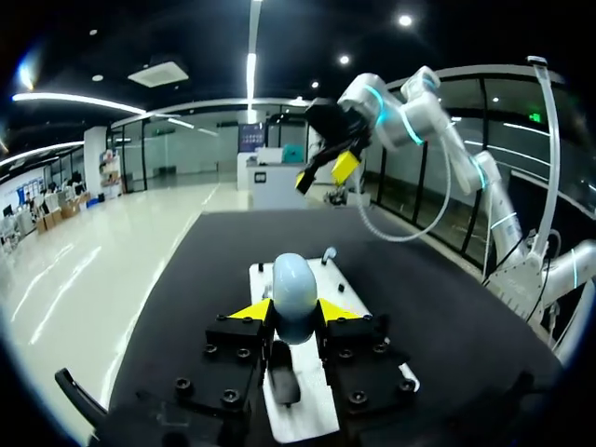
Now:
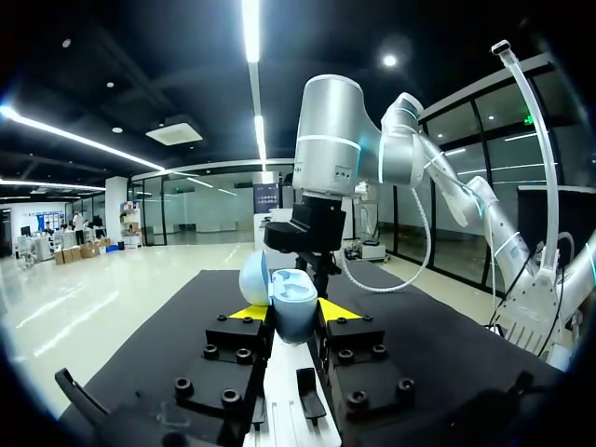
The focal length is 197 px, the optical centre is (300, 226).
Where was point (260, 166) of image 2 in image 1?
[246, 105]
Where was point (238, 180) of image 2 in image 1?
[221, 119]
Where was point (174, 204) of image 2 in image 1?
[154, 147]
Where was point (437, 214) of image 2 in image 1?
[426, 174]
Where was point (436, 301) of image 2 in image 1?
[446, 256]
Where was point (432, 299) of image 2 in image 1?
[442, 254]
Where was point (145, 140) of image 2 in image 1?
[127, 84]
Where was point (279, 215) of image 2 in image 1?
[266, 155]
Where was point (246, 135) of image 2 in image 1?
[235, 73]
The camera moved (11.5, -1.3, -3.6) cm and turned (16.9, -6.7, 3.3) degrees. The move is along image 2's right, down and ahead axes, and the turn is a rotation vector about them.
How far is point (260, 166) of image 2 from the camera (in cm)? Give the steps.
In image 1: (246, 105)
Lens distortion: too large to triangulate
Depth ≈ 519.1 cm
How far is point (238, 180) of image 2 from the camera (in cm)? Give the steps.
In image 1: (221, 119)
Lens distortion: too large to triangulate
Depth ≈ 506.8 cm
